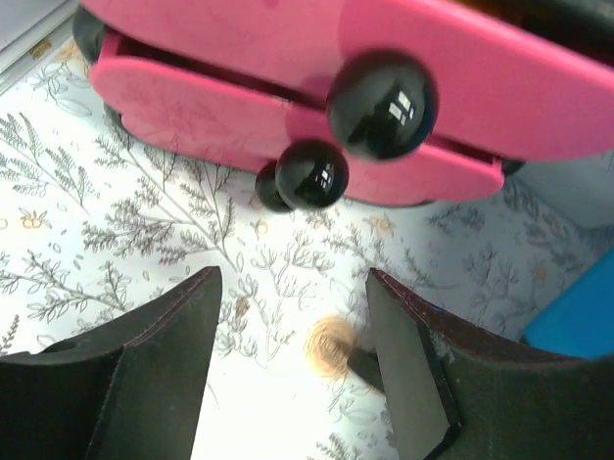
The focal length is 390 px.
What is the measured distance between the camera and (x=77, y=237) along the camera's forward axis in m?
0.213

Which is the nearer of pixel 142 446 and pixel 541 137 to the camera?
pixel 142 446

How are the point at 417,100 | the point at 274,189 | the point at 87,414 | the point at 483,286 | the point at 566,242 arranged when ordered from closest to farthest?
the point at 87,414
the point at 417,100
the point at 274,189
the point at 483,286
the point at 566,242

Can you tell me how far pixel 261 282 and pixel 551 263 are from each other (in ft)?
0.789

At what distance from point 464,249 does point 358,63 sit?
224mm

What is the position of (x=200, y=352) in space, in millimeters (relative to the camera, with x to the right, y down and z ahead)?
(-33, 39, 119)

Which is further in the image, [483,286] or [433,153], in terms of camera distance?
[483,286]

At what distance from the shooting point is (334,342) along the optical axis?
0.249 metres

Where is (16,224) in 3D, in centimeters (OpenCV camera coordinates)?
(-15.9, -0.3, 20.4)

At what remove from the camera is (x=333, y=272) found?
257 mm

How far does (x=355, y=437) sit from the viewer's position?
0.802 ft

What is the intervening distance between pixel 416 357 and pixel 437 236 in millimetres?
209

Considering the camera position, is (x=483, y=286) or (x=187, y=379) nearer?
(x=187, y=379)

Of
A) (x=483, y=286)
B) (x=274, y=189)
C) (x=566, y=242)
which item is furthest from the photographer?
(x=566, y=242)

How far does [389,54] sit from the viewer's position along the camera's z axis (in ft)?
0.329

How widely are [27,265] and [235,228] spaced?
11.5 cm

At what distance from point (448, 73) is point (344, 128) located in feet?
0.117

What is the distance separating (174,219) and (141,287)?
0.144 feet

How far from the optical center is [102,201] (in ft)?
0.720

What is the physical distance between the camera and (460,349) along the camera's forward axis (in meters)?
0.073

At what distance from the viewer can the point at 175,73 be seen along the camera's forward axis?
124 mm

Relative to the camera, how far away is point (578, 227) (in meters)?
0.329

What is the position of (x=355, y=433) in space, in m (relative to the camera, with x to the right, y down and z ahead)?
(0.031, 0.130, 0.245)
